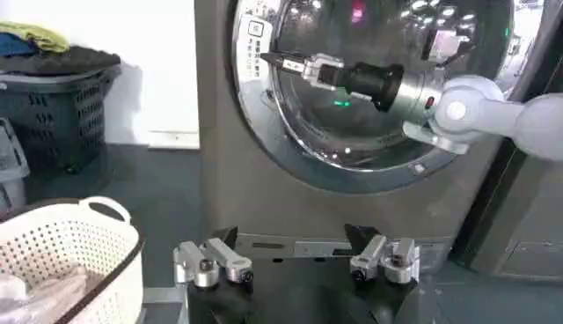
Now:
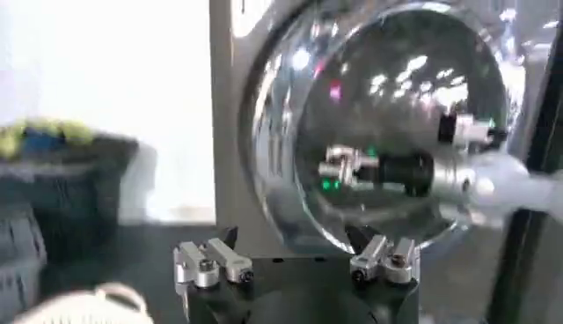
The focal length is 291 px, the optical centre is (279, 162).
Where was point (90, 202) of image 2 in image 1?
[71, 119]
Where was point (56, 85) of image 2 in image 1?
out of view
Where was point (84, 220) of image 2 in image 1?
[66, 137]
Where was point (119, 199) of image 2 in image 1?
[103, 119]
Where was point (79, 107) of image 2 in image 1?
[49, 13]
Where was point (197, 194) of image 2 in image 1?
[184, 119]
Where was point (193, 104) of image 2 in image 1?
[180, 19]
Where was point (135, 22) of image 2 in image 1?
out of view
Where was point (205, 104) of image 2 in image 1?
[192, 20]
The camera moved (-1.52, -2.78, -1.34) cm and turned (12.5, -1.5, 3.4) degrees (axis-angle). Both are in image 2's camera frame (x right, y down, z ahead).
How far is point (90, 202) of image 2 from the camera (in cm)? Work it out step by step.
Match in image 1: (71, 119)
Lens distortion: small
Without the rotation = (71, 119) rotated by (-12.5, 1.5, -3.4) degrees = (83, 195)
Disparity in x = 83 - 90 = -7 px, too small to triangulate
Estimated depth ≈ 101.2 cm
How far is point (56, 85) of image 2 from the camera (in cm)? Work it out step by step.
Match in image 1: out of view, so can't triangulate
Estimated depth ≈ 110.5 cm
